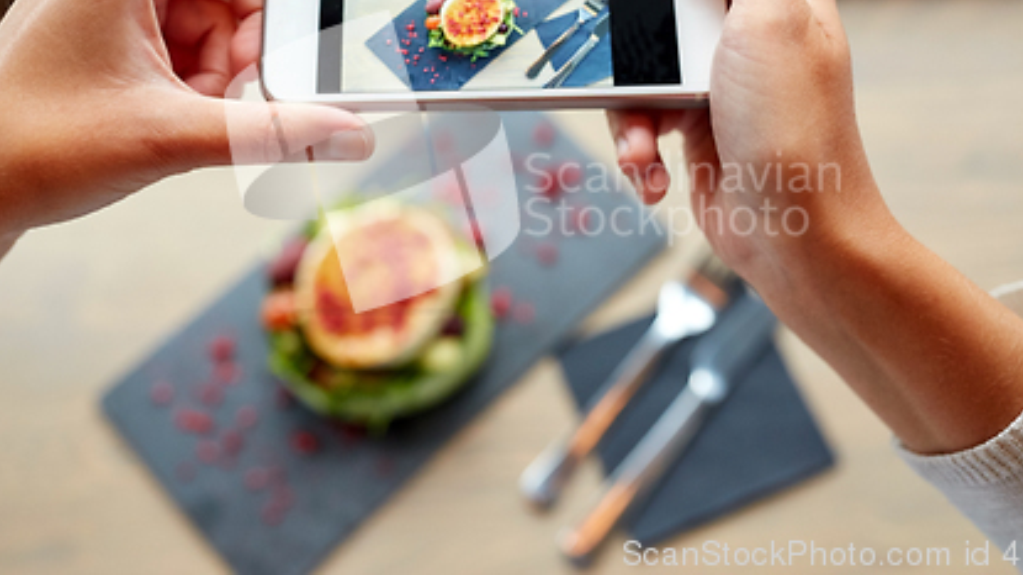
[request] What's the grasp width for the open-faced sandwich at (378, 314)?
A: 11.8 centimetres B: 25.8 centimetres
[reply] A
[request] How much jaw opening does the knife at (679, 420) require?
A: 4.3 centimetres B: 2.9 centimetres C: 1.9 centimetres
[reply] C
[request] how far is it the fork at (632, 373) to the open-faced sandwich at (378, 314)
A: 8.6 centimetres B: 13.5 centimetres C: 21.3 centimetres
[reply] B
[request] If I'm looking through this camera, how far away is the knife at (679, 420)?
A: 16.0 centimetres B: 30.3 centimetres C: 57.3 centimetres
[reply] C
